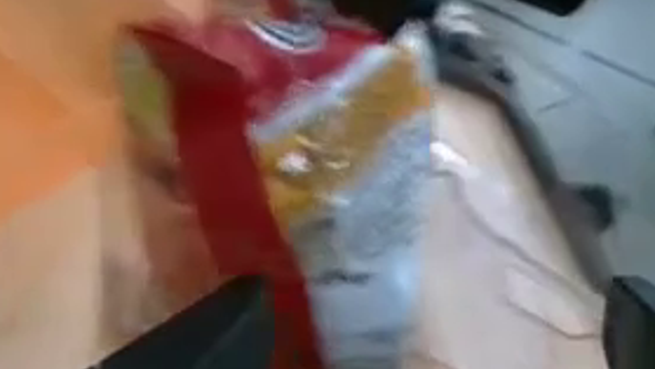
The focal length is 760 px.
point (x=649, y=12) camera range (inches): 192
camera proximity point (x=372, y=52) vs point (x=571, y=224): point (x=372, y=52)
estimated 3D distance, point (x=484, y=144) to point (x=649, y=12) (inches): 187
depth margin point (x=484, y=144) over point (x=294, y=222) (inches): 23
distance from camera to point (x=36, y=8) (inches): 17
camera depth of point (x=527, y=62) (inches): 143
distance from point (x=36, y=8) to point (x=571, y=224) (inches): 18
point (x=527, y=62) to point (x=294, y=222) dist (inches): 145
